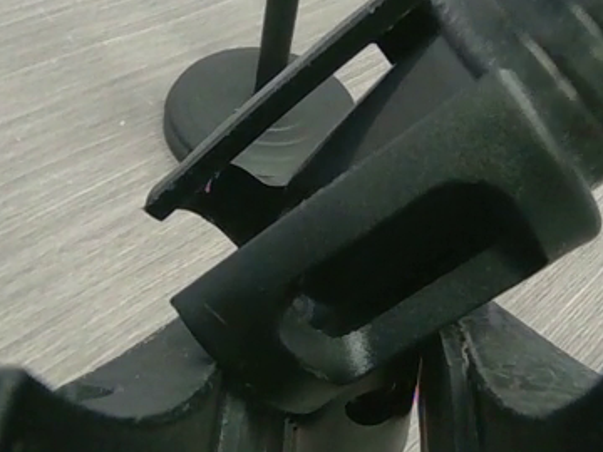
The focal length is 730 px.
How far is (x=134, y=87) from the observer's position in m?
0.425

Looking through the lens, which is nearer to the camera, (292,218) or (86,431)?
(86,431)

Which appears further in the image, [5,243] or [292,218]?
[5,243]

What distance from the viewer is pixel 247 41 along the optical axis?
1.545ft

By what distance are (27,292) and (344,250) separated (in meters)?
0.284

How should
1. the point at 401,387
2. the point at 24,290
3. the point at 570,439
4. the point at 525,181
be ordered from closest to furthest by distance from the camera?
the point at 570,439 → the point at 525,181 → the point at 401,387 → the point at 24,290

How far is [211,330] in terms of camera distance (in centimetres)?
8.5

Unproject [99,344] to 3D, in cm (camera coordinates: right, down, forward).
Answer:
(-8.5, 5.0, 32.2)

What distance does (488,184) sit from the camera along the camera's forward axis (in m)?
0.072

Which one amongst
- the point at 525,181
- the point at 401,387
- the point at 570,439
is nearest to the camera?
the point at 570,439

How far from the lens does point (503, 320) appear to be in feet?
0.326

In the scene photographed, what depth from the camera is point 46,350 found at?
1.037ft

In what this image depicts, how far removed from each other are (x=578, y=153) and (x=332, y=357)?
1.40 inches

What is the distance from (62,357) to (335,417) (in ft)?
0.752

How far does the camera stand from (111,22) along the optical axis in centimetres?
46.1

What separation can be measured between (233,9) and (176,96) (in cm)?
11.4

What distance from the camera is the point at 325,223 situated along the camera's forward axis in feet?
0.252

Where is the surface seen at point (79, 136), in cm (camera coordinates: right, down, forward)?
(-11.7, -4.8, 39.5)

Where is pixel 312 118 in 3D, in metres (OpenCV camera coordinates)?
(0.007, -0.061, 0.404)

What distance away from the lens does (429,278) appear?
3.16 inches

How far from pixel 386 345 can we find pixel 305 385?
0.010 meters

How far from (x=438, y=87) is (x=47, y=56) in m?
0.401

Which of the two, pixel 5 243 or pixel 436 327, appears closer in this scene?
pixel 436 327
